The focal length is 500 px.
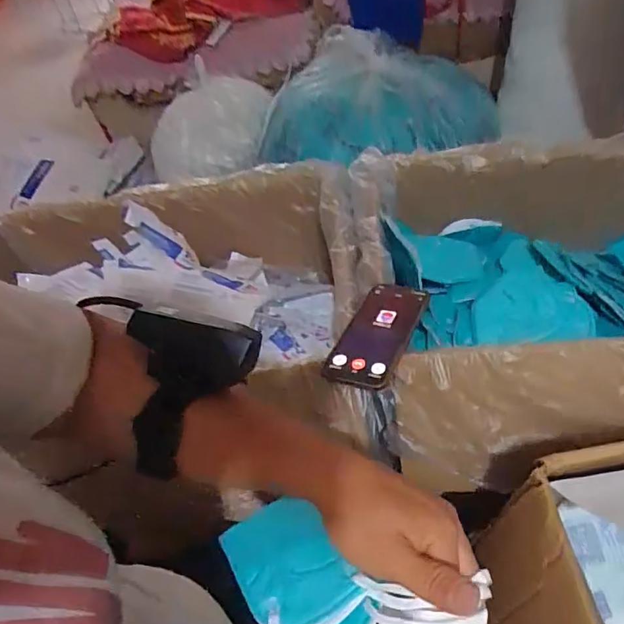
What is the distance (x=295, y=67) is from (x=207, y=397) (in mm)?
1554

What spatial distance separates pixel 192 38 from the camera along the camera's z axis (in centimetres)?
173.9

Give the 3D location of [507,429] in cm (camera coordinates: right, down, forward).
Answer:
(22.4, 13.6, 53.5)

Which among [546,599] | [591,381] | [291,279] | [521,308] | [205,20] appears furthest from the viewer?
[205,20]

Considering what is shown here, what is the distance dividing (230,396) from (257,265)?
53.1 centimetres

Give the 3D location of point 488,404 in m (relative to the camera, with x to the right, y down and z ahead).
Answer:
(0.201, 0.105, 0.535)

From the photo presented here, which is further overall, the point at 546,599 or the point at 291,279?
the point at 291,279

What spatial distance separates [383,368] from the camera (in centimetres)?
51.0

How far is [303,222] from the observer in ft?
2.874

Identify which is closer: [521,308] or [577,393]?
[577,393]

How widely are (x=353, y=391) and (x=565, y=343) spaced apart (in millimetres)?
237

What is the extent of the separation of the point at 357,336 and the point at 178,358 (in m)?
0.286

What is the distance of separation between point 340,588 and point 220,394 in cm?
13.4

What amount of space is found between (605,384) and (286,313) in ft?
1.509

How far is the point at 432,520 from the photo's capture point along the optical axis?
0.836 feet

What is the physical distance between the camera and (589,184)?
0.800m

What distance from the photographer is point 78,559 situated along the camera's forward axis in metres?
0.224

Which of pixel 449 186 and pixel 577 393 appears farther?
pixel 449 186

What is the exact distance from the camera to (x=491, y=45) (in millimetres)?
1919

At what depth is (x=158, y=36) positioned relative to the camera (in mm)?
1885

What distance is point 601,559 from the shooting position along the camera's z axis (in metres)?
0.421

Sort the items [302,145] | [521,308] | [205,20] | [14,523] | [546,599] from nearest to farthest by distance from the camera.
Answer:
[14,523]
[546,599]
[521,308]
[302,145]
[205,20]

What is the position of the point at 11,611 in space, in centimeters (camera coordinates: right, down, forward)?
(-11.0, 11.2, 19.0)
